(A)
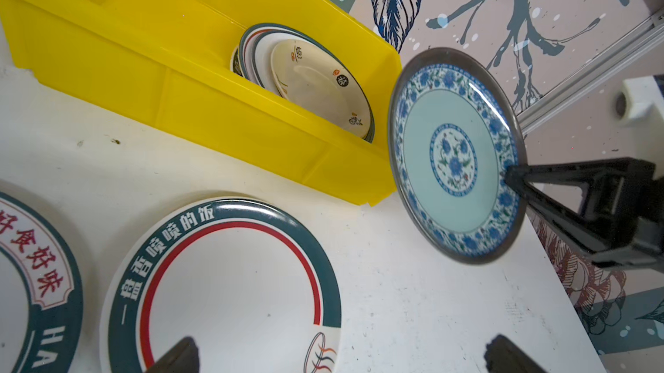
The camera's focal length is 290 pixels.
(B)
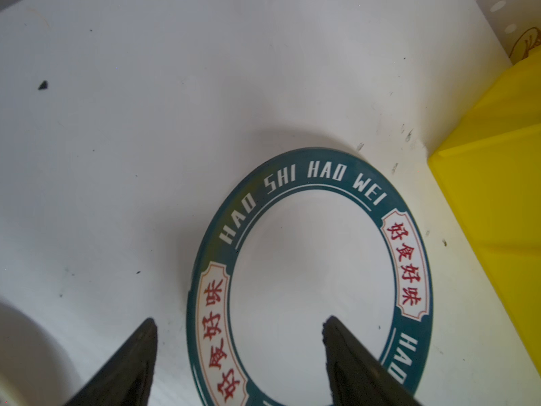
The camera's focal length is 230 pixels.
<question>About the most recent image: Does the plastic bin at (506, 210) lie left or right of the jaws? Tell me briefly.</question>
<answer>Should be right.</answer>
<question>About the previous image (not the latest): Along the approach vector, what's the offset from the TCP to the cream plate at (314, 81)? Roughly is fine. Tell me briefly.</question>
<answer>It's 14 in.</answer>
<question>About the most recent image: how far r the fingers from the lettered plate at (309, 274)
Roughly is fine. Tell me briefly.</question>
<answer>Looks like 3 in.</answer>
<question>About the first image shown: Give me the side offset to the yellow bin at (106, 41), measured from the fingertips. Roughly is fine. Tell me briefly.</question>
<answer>Approximately 6 in left.</answer>
